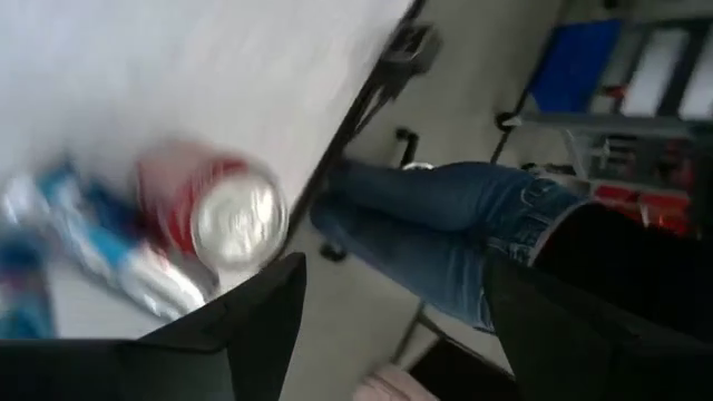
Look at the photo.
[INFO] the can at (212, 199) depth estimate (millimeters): 175
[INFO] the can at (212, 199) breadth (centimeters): 5.4
